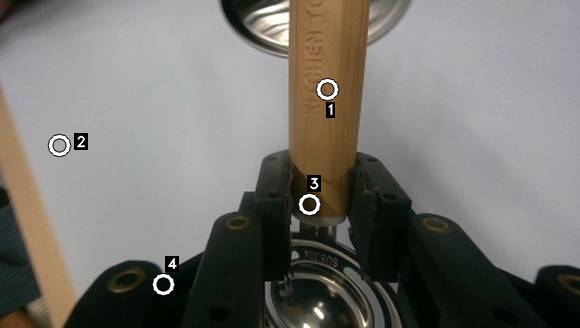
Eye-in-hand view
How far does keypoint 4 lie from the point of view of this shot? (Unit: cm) about 6.0 cm
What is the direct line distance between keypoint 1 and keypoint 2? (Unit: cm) about 21.1 cm
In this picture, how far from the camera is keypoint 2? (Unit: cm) about 20.7 cm
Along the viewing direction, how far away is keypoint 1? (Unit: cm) about 8.7 cm
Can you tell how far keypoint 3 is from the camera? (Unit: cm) about 9.7 cm
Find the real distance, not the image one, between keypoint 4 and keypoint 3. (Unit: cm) about 5.0 cm
